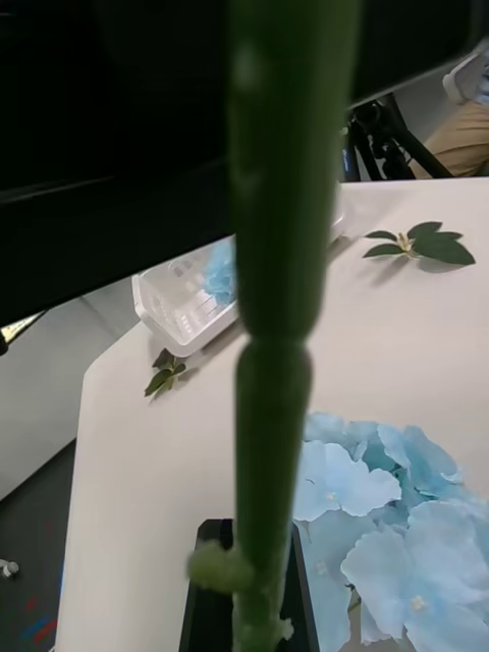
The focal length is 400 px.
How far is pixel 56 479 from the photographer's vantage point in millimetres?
2368

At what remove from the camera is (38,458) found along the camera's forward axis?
2.57 metres

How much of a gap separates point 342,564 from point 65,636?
1.196ft

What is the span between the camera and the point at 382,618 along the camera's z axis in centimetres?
15.5

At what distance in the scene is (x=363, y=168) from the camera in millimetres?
1146

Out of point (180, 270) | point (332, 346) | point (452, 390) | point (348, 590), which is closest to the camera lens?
point (348, 590)

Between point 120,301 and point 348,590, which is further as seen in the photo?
point 120,301

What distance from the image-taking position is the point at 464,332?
0.36 meters

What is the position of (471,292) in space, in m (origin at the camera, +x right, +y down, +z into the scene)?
(0.230, -0.034, 0.395)

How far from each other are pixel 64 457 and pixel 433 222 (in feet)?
8.51

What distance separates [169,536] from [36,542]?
80.34 inches

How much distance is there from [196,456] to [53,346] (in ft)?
6.97

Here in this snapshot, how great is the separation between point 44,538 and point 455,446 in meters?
2.24

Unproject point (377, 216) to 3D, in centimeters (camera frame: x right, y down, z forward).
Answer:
(22.2, -17.8, 64.2)

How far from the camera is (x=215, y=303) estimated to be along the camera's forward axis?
0.77 m

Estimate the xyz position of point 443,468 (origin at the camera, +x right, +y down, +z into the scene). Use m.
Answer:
(0.120, 0.082, 0.233)

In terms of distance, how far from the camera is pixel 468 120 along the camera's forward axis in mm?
1229

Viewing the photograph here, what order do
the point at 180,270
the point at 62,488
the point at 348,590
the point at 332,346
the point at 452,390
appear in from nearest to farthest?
the point at 348,590
the point at 452,390
the point at 332,346
the point at 180,270
the point at 62,488

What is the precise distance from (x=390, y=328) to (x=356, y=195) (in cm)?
42.6

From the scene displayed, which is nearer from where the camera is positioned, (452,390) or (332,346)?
(452,390)

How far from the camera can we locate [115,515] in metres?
0.48

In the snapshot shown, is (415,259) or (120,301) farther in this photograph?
(120,301)

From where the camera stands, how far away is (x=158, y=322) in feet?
2.02
